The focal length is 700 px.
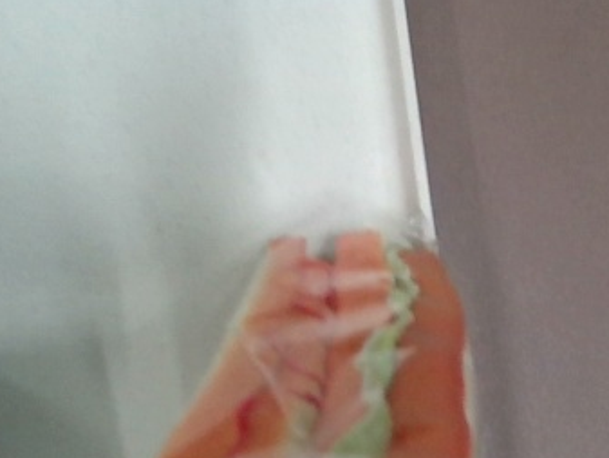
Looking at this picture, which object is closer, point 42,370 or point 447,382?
point 447,382

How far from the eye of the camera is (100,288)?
195 millimetres

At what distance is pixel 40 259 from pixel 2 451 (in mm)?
51

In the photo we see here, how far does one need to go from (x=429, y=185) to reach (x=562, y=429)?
84 mm

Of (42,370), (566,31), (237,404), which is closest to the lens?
(237,404)

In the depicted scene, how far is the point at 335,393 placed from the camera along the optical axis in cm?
12.7

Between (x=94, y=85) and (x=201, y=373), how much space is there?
3.31 inches

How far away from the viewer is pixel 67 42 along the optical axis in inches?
8.03

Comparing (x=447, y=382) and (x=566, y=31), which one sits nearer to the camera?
(x=447, y=382)

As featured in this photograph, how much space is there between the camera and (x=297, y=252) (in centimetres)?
18.7

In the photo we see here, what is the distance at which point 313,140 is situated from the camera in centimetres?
20.5

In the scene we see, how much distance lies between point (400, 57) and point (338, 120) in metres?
0.026

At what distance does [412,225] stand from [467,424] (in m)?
0.086

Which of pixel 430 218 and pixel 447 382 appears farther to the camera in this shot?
pixel 430 218

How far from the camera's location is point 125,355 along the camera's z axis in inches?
7.59

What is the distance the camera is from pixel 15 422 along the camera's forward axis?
189 millimetres

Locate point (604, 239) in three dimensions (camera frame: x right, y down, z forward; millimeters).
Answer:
(93, 3, 207)

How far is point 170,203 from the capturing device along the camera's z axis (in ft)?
0.655

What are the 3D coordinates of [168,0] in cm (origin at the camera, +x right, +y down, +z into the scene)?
(-3.7, -6.4, 20.8)

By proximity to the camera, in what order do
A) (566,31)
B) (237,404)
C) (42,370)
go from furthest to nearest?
(566,31), (42,370), (237,404)

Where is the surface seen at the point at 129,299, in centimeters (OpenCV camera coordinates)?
(-4.7, 1.9, 19.5)

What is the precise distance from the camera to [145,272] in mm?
196

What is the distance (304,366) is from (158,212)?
0.265 ft
